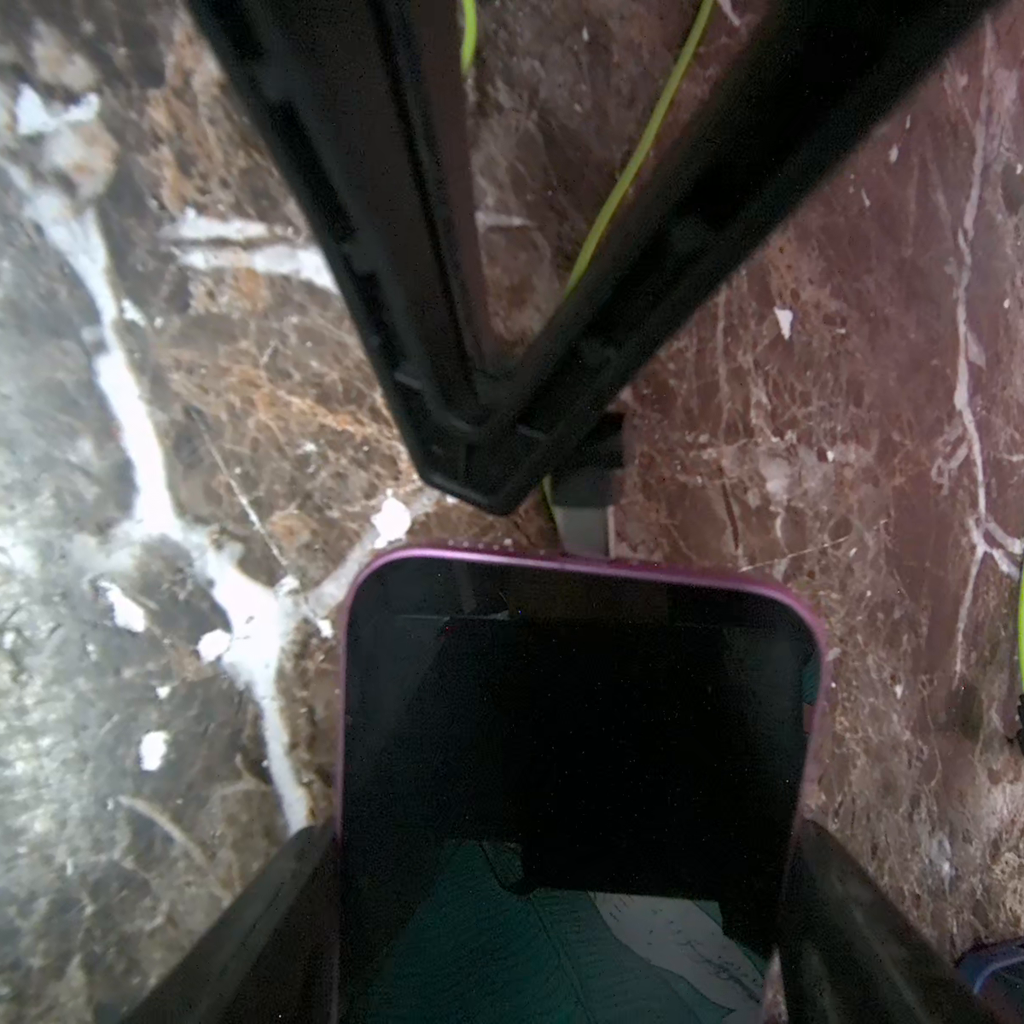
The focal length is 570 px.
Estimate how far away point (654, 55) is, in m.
0.14
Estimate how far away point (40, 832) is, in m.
0.10
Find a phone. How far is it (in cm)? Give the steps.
Location: (577, 737)
Edge pixels: (338, 783), (796, 802)
Span in pixels = √((796 - 338)² + (802 - 783)²) = 458 px
True span ≈ 6.9 cm
Distance from the camera = focal length · true span / span in pixels = 570 · 6.9 / 458 = 8.6 cm
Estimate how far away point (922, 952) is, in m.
0.06
